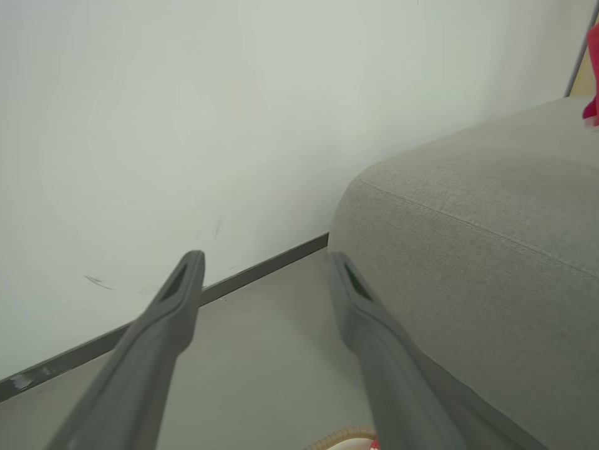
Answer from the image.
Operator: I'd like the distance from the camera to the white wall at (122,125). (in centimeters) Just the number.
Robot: 50.7
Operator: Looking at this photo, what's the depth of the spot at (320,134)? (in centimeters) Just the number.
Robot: 78.3
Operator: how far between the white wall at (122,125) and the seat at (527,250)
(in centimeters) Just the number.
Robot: 62.2
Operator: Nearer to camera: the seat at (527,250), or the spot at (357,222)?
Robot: seat at (527,250)
